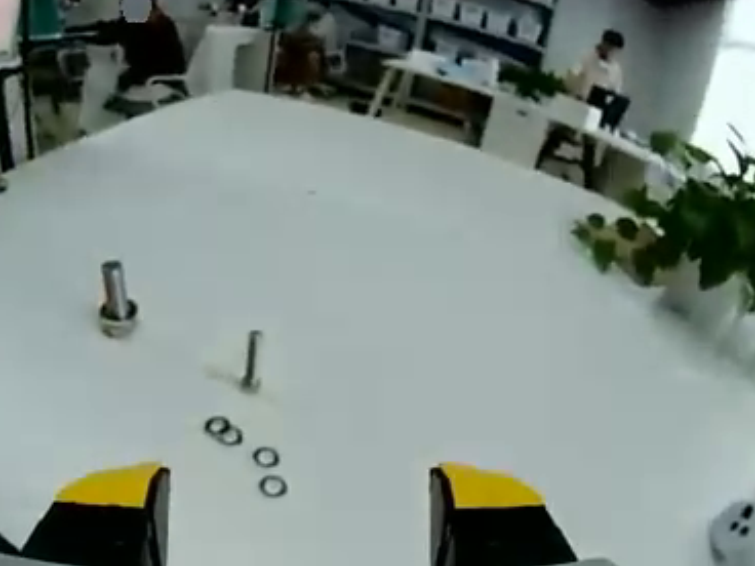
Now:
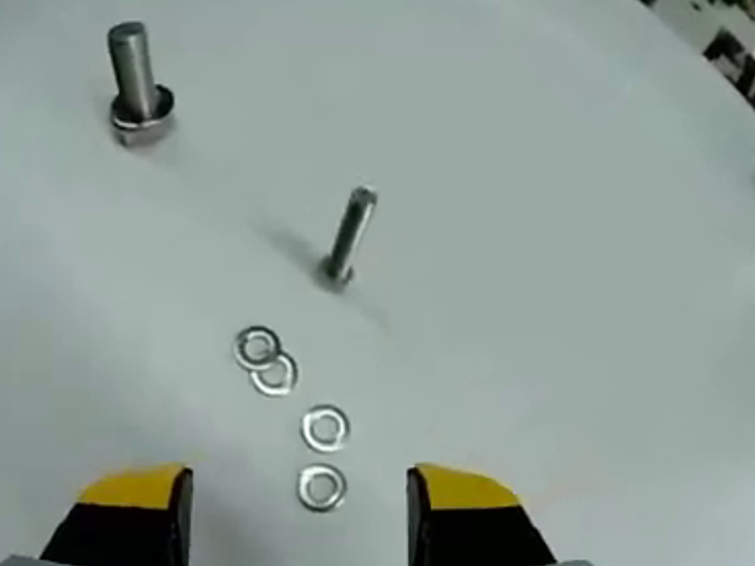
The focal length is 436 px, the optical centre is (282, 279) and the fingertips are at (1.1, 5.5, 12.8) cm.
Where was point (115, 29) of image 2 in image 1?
[104, 266]
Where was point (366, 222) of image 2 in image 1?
[260, 350]
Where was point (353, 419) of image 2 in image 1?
[283, 452]
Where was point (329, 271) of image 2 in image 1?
[246, 383]
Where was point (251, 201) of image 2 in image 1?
[194, 356]
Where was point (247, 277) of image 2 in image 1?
[198, 398]
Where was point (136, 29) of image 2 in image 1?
[116, 265]
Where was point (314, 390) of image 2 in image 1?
[254, 441]
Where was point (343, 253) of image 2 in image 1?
[252, 371]
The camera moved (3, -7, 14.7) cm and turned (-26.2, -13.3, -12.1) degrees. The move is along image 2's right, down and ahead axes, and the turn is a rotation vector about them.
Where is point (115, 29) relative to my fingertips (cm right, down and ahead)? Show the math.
Same point in image 1: (104, 266)
Lens distortion: too large to triangulate
Depth ≈ 16.7 cm
Right of the camera ≈ -7.8 cm
Down from the camera ≈ -11.6 cm
Offset = (right, down, depth) - fingertips = (-7.8, -11.6, 16.7) - (1.1, 5.5, 12.8) = (-8.9, -17.1, 3.9) cm
Between the fingers? no
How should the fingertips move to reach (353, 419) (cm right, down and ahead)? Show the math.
Same point in image 1: (283, 452)
Lens distortion: small
With the camera's turn undone = (283, 452) rotated by (26.2, 13.3, 12.1) degrees = (369, 253)
Shift in y = 253 - 419 = -166 px
Pixels from centre = 253 - 279 = -26 px
Depth = (focal length × move down - pixels from centre × move ahead) / shift = (436 × (-7) - (-26) × 14.7) / (-166) = (-3052 - (-382.2)) / (-166) = -2669.8 / (-166) = 16.1 cm
Right of the camera ≈ 2.8 cm
Down from the camera ≈ 5.4 cm
Offset = (right, down, depth) - fingertips = (2.8, 5.4, 16.1) - (1.1, 5.5, 12.8) = (1.7, -0.1, 3.3) cm
Between the fingers? no
